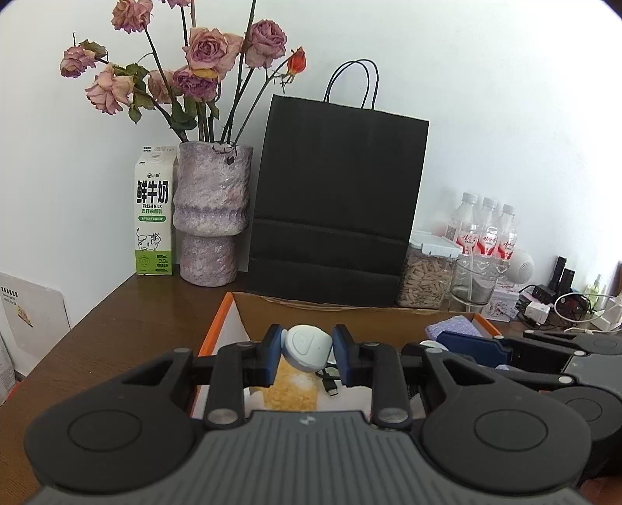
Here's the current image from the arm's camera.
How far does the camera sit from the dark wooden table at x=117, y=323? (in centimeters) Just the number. 33.4
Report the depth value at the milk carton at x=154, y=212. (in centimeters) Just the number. 45.3
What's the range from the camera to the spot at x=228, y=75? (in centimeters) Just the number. 46.1
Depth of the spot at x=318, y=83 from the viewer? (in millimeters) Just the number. 480
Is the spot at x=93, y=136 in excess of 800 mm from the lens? Nope
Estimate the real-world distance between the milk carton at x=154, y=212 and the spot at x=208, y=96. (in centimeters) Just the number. 22.7
